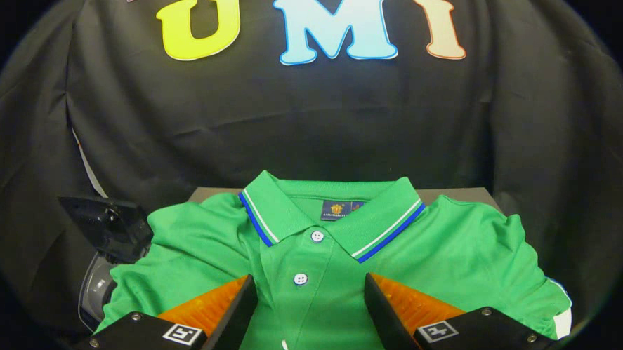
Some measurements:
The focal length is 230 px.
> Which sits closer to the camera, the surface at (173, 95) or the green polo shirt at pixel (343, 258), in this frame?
The green polo shirt at pixel (343, 258).
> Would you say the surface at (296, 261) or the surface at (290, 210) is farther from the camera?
The surface at (290, 210).
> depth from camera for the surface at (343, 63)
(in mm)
613 millimeters.
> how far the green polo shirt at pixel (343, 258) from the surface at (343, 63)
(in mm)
647 millimeters.
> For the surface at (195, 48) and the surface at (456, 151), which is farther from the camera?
The surface at (456, 151).
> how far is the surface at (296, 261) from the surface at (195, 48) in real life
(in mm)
783 millimeters.
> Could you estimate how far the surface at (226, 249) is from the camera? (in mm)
178 millimeters.
